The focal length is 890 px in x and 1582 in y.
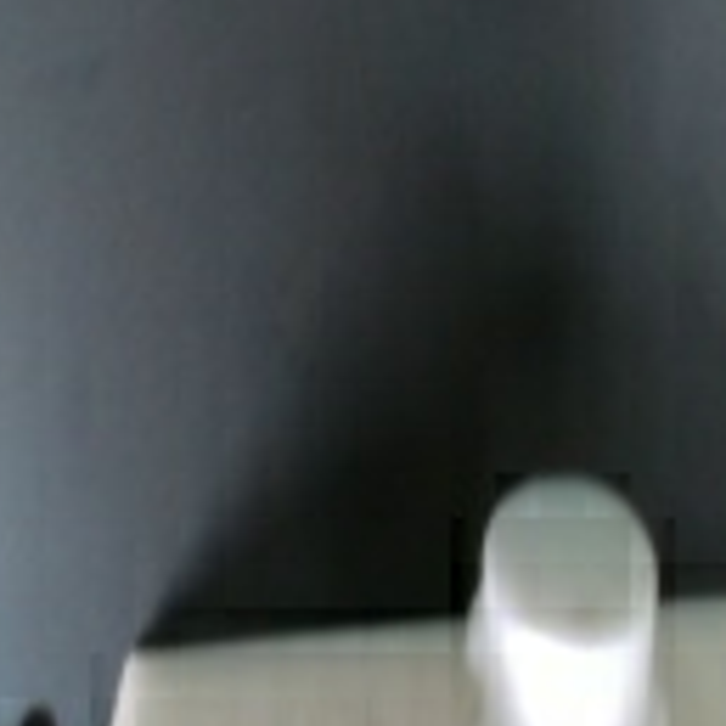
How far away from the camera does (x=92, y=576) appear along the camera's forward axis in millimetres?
136

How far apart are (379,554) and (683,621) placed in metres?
0.048

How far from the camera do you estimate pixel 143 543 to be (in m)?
0.135

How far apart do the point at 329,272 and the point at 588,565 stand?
44mm

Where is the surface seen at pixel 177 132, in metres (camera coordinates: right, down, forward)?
(-0.024, -0.017, 0.120)

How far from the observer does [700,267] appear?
12.3 centimetres

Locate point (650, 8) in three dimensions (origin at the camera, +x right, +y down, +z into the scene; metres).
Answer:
(0.038, -0.027, 0.115)

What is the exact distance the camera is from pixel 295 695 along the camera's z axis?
13.1 cm

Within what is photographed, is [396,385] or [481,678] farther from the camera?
[396,385]

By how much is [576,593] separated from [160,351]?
0.062 m

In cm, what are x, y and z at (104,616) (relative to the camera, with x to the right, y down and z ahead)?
(-3.8, 2.1, 13.8)

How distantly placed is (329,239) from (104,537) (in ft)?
0.137

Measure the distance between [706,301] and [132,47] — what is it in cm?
8.1

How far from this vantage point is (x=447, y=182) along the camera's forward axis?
0.121 m

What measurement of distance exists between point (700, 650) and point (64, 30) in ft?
0.332

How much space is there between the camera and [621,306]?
0.125m

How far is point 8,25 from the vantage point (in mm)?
117

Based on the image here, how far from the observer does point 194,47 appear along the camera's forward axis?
11.7 centimetres

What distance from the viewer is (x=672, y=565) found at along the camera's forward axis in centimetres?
13.5

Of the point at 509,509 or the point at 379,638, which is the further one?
the point at 379,638
